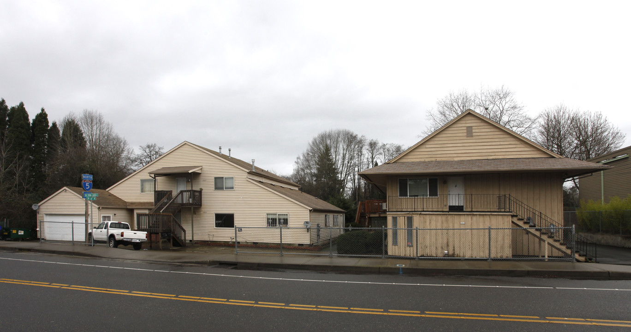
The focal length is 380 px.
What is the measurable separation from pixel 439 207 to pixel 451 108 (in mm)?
27271

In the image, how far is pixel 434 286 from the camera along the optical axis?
10320 mm

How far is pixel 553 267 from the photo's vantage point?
13.1 m

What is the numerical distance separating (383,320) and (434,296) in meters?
2.63

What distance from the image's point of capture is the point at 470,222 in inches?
650

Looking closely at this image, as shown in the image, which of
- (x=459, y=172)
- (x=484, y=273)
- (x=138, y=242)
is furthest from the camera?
(x=138, y=242)

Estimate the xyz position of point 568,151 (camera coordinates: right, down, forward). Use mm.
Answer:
(26109, -1547, 38781)

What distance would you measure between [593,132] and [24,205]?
52949mm

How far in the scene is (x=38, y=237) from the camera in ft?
93.9

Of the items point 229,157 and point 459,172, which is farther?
point 229,157

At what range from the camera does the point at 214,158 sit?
2605 cm

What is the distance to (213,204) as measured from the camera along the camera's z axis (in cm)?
2564

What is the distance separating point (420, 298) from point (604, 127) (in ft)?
128

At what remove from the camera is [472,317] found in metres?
7.10

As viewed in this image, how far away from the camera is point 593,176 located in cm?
3164

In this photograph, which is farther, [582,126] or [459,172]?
[582,126]

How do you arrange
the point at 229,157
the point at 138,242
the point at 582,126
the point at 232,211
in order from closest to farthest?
the point at 138,242 → the point at 232,211 → the point at 229,157 → the point at 582,126

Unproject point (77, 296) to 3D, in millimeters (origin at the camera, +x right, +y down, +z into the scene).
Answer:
(-5547, 3034, 8750)

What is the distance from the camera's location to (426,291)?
962cm

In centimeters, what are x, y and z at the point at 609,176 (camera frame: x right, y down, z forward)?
(2255, 80, 2886)

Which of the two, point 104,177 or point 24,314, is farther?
point 104,177

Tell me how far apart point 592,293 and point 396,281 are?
192 inches

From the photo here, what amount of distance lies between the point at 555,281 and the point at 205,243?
2027cm
